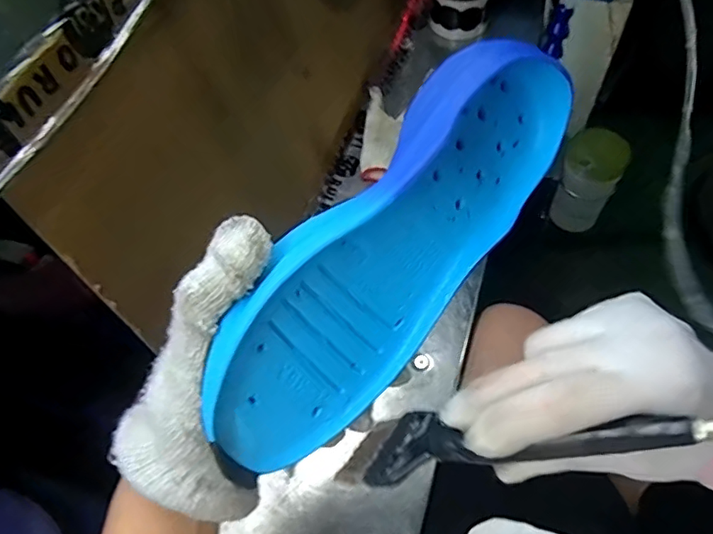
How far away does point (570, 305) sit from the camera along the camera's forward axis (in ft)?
4.100

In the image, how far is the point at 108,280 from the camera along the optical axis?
342mm

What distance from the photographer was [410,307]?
296mm

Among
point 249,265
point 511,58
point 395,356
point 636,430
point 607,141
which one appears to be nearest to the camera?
point 636,430

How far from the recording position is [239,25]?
0.414 meters

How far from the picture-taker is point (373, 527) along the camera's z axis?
45.4cm

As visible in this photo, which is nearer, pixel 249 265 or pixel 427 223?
pixel 249 265

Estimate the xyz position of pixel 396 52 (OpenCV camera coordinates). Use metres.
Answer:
(0.056, -0.298, 0.764)

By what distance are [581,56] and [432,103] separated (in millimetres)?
692

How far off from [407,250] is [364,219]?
0.035 m

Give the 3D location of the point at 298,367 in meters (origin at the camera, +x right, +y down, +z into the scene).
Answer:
(-0.028, 0.048, 0.265)

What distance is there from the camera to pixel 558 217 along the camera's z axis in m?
0.774

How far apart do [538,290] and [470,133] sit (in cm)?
105.3

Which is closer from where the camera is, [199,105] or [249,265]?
[249,265]

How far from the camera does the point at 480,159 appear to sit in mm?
297

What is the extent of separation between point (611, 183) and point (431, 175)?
51.1 centimetres

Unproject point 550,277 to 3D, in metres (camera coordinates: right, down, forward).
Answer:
(0.438, 0.023, 1.245)

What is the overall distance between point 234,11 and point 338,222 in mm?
230

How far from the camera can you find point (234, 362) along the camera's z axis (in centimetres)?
23.8

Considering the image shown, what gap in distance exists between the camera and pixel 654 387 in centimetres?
20.6

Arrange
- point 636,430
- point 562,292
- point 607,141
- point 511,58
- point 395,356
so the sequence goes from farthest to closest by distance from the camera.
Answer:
point 562,292 → point 607,141 → point 395,356 → point 511,58 → point 636,430

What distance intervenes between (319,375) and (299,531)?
249 mm

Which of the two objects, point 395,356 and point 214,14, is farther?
point 214,14
